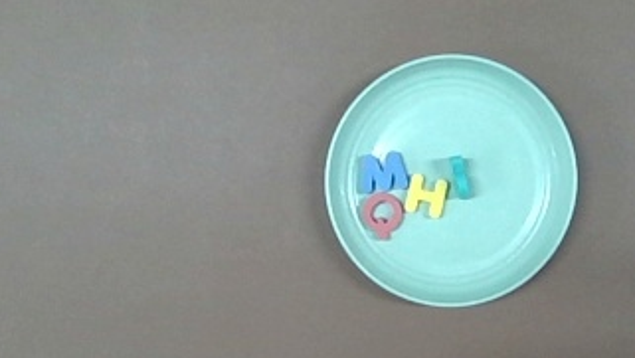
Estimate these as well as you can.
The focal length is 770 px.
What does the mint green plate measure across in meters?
around 0.201 m
